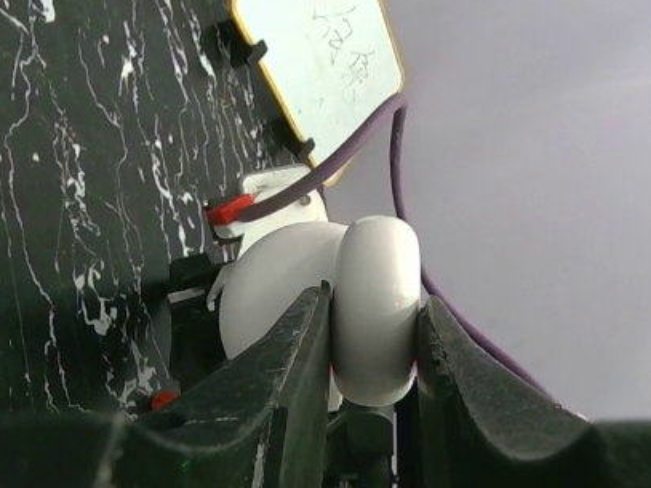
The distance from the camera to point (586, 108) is 82.8 cm.
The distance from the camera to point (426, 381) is 10.8 cm.
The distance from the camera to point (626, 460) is 3.1 cm.
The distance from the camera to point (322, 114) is 76.2 cm.
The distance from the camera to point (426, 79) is 89.5 cm.
